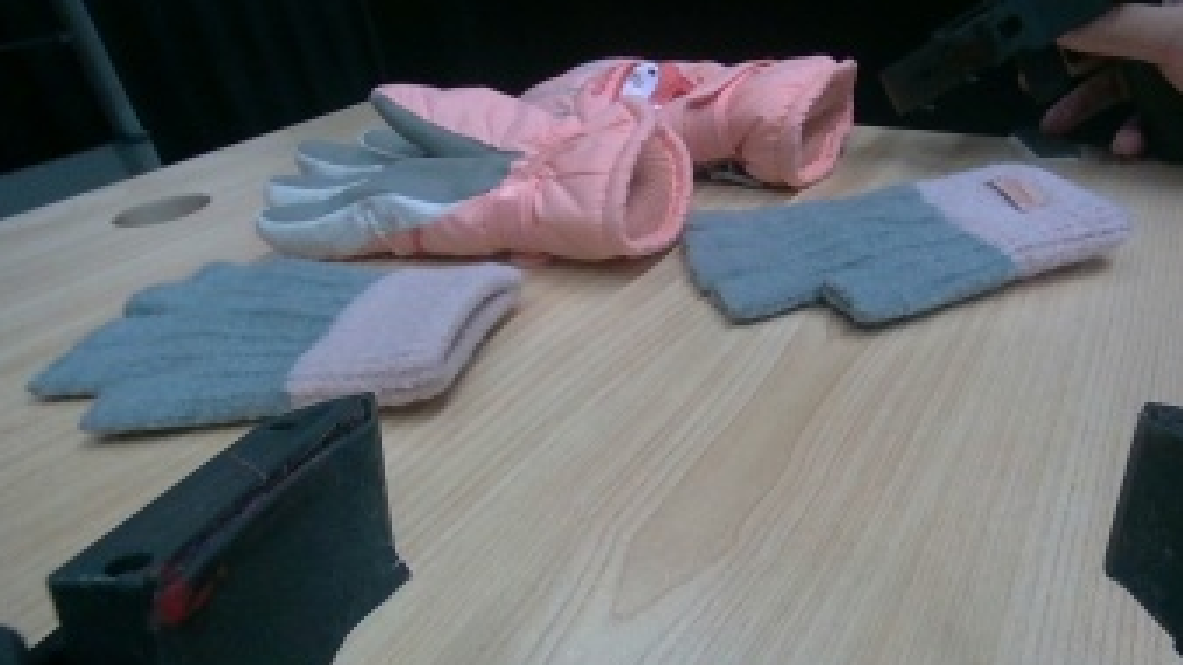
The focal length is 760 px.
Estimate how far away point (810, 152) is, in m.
0.371
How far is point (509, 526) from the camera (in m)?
0.191
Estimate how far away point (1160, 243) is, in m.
0.299
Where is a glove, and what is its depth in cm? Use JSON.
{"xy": [260, 341], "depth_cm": 26.3}
